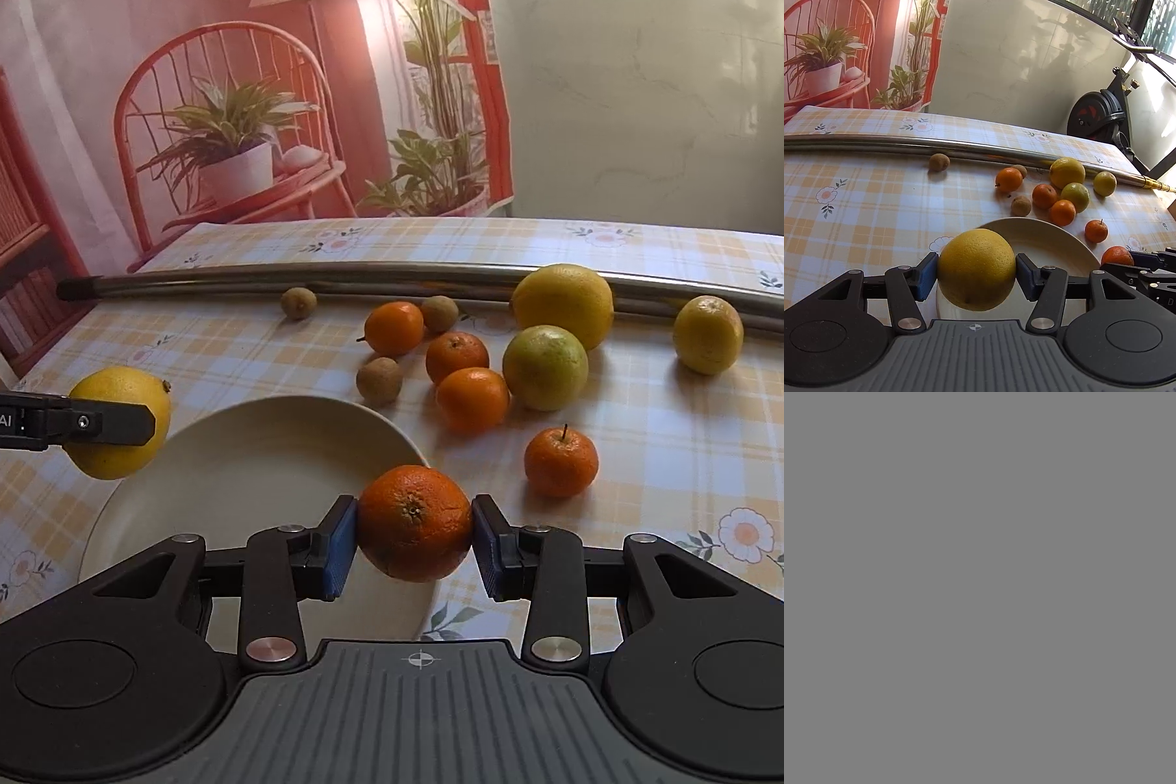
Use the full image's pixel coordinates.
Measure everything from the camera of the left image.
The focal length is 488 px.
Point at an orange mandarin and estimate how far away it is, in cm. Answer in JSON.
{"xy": [414, 521], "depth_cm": 12.3}
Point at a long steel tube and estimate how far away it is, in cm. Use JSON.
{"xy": [372, 278], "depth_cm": 37.7}
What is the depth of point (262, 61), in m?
0.68
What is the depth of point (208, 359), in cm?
37.5
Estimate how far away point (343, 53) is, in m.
0.76
